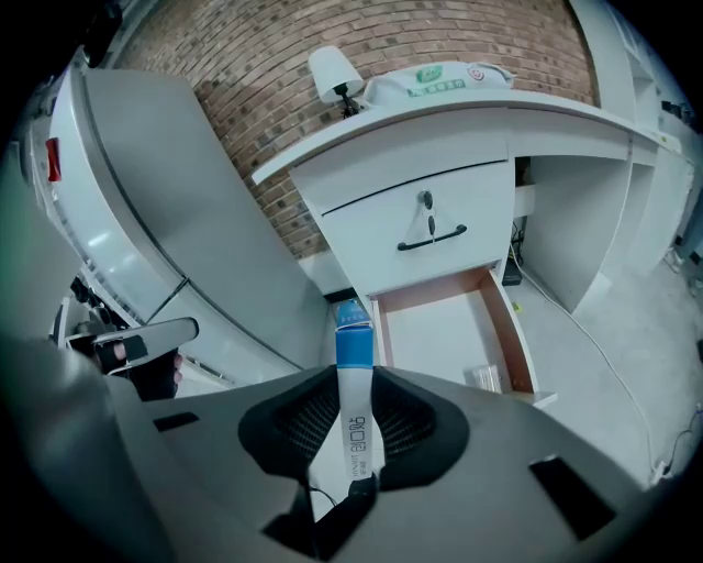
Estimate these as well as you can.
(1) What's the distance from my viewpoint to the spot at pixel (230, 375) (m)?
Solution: about 0.675 m
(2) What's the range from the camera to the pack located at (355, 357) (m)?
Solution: about 0.100 m
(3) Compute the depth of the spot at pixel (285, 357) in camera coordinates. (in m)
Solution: about 0.609 m
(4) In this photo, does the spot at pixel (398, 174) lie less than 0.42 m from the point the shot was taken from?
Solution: yes
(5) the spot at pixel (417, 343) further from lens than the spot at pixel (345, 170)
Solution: yes
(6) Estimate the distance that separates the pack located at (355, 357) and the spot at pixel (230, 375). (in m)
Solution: about 0.951 m
